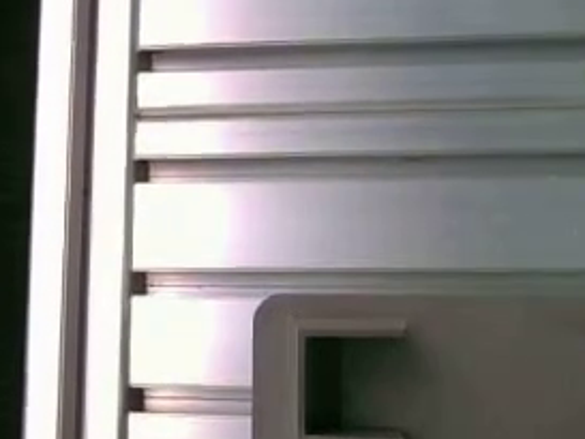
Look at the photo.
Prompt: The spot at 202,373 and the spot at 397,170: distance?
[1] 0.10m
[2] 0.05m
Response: [1] 0.10m

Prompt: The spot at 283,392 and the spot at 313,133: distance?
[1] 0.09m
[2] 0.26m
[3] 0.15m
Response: [1] 0.09m

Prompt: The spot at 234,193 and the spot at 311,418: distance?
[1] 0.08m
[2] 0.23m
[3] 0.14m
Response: [1] 0.08m

